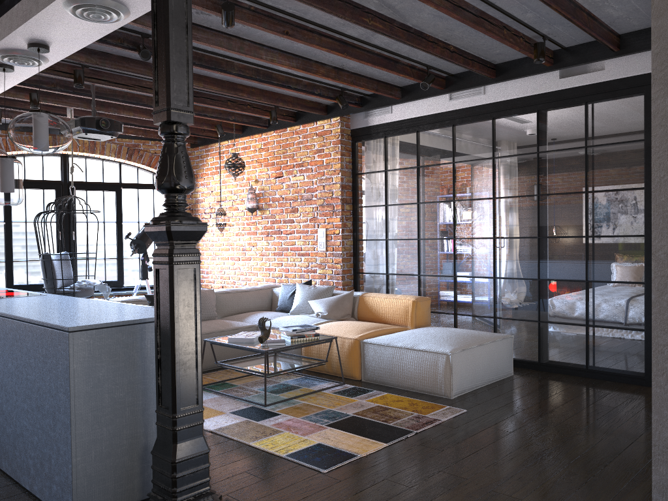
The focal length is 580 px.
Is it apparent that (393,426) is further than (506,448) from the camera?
Yes

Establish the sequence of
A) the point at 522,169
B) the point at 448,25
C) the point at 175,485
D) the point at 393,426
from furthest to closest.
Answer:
the point at 522,169 → the point at 448,25 → the point at 393,426 → the point at 175,485

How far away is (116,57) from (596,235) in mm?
4212

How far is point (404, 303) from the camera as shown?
18.0 feet

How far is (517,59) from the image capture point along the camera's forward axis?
498cm

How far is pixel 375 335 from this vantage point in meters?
5.06

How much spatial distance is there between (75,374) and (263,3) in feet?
8.46

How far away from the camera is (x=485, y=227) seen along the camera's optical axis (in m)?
5.50

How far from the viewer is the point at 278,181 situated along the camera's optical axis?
719cm

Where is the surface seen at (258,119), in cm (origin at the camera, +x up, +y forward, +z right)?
(167, 712, -93)

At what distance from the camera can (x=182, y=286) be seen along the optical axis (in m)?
2.42

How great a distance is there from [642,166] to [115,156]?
644 cm

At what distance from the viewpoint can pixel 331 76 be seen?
200 inches

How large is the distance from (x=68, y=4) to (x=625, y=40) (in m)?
3.86

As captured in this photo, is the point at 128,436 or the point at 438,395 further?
the point at 438,395

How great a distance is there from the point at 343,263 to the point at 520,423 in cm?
318

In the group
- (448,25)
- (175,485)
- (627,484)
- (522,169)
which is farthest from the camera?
(522,169)

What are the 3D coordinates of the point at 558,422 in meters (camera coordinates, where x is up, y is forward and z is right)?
(-1.08, 3.71, 1.44)

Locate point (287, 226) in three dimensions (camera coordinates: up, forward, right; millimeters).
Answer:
(347, 7110, -573)

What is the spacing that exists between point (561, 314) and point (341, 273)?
243 centimetres

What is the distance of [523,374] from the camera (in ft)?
16.5

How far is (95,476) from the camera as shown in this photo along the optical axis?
8.12 feet

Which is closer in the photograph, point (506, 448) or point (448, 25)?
point (506, 448)
